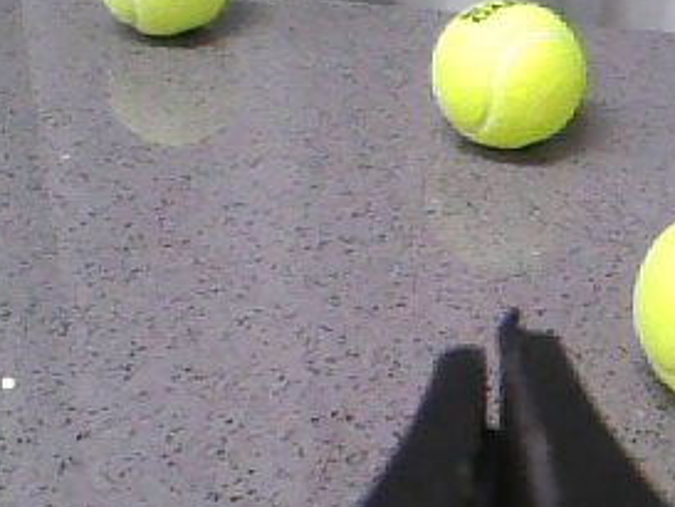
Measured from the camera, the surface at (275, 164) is 53.1 cm away.
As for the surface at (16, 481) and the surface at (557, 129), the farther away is the surface at (557, 129).
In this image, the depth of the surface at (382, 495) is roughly 8.9 cm.
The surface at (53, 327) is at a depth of 43.8 cm.
